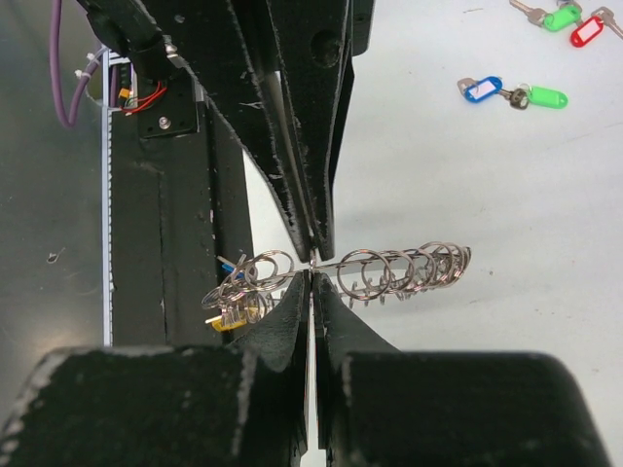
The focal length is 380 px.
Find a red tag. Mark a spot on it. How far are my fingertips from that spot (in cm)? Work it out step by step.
Where the fingertips would meet: at (312, 279), depth: about 14.9 cm
Red tag: at (591, 28), depth: about 46.0 cm
Forward = object depth - fingertip depth = 46.0 - 14.9 = 31.1 cm
Right of the fingertips: about 33.7 cm
Down from the fingertips: about -27.0 cm
Total distance = sqrt(forward^2 + right^2 + down^2) = sqrt(31.1^2 + 33.7^2 + (-27.0)^2) = 53.2 cm
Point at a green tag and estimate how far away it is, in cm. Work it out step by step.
Location: (539, 96)
Opposite edges: (529, 94), (568, 102)
Apparent size = sqrt((568 - 529)^2 + (102 - 94)^2) = 40 px
Physical size: about 4.7 cm
Depth = focal length * physical size / apparent size = 380 * 4.7 / 40 = 44.6 cm
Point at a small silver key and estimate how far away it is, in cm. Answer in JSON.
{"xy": [535, 15], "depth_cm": 47.3}
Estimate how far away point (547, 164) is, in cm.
42.6
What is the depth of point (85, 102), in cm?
48.2
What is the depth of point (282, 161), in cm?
12.0
